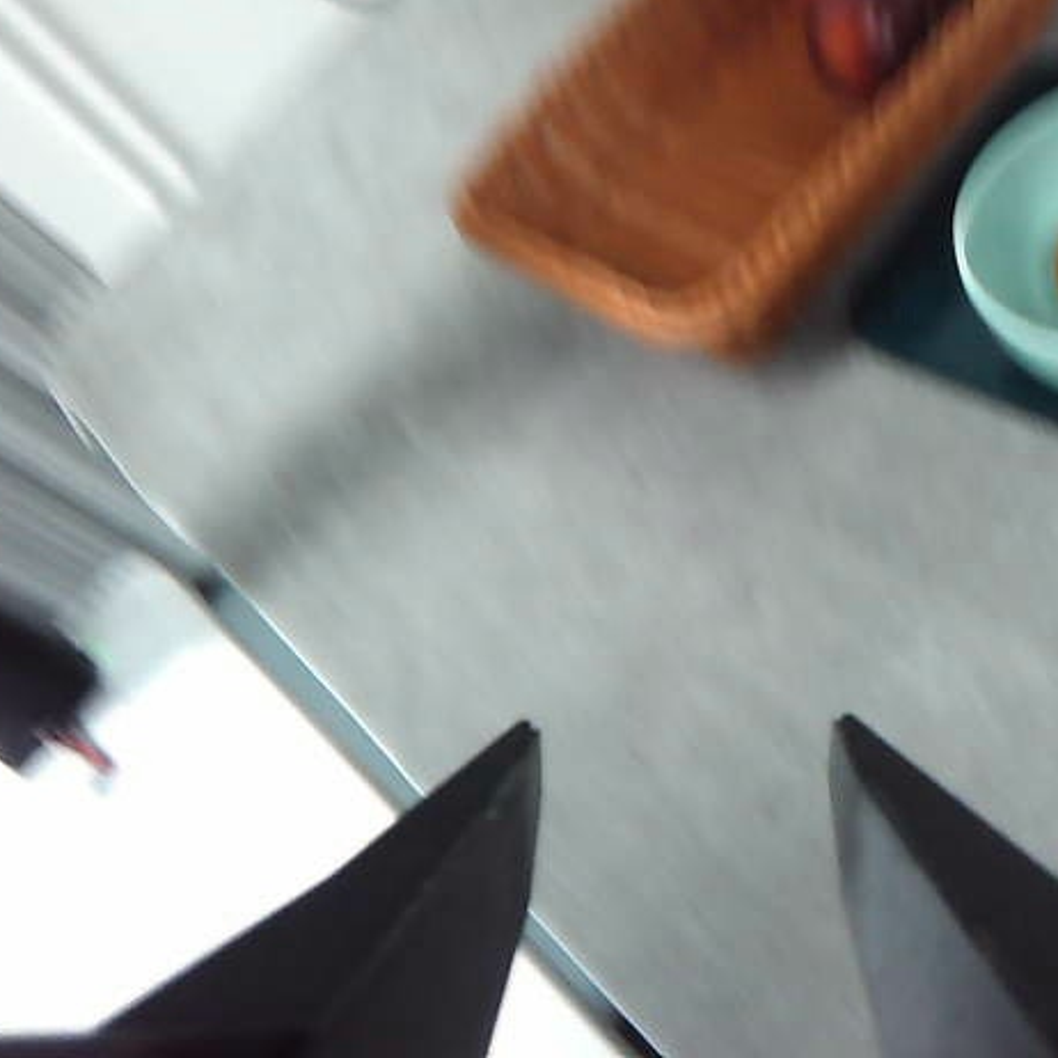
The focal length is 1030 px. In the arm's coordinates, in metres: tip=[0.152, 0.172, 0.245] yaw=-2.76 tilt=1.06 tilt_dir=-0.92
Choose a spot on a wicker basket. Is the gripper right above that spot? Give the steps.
Wicker basket: pixel (685, 177)
Going straight down, the gripper lands at: (1026, 1046)
Gap right in the image ≈ -0.085 m
Gap up in the image ≈ 0.387 m
Image right, in the arm's axes = (cos(yaw), sin(yaw)) = (cos(-2.76), sin(-2.76)) = (-0.928, -0.372)
Image up, in the arm's axes = (-sin(yaw), cos(yaw)) = (0.372, -0.928)
Move = gap right · image right + gap up · image up = -0.085 · (-0.928, -0.372) + 0.387 · (0.372, -0.928) = (0.223, -0.328) m
New position = tip + move = (0.152, 0.172) + (0.223, -0.328) = (0.375, -0.156) m
Distance to move = √(0.223² + (-0.328)²) = 0.397 m
Lined up (within 0.02 m)? 0.397 ≥ 0.02, so no
